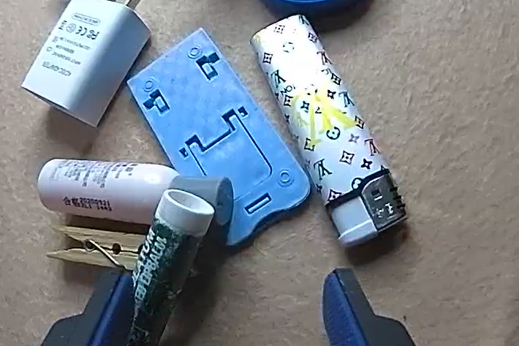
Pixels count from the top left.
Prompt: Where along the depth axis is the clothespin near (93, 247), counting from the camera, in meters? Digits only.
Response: 0.153

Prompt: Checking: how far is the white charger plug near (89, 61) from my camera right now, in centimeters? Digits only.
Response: 16.3

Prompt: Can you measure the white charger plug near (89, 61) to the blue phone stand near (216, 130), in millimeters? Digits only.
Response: 56

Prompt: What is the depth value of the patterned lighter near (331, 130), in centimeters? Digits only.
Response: 14.0

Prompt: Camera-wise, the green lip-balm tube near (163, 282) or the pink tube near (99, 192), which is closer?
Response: green lip-balm tube

